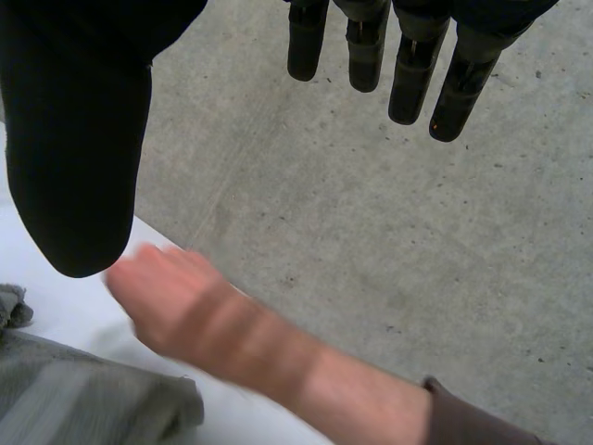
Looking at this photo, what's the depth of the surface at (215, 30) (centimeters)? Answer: Approximately 68.6 cm
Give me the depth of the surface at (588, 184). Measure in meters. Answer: Approximately 0.577 m
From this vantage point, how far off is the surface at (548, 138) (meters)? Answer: Approximately 0.583 m
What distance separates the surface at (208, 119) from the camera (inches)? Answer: Approximately 27.9 in
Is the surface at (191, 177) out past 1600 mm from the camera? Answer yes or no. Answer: No
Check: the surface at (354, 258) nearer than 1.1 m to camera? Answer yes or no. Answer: Yes
